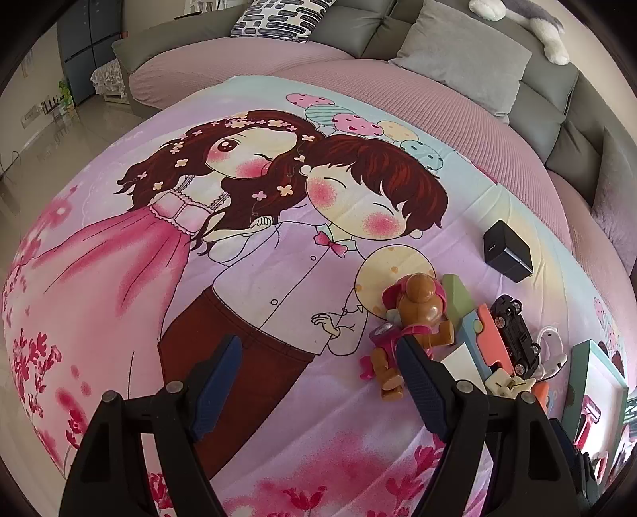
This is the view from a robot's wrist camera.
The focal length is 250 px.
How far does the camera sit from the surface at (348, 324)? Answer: approximately 15.3 cm
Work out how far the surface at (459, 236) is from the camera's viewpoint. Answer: approximately 19.8 cm
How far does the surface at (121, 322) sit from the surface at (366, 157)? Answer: approximately 25.6 cm
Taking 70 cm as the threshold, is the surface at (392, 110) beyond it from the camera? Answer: no
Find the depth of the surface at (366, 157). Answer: approximately 22.3 cm
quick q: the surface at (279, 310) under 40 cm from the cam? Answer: yes
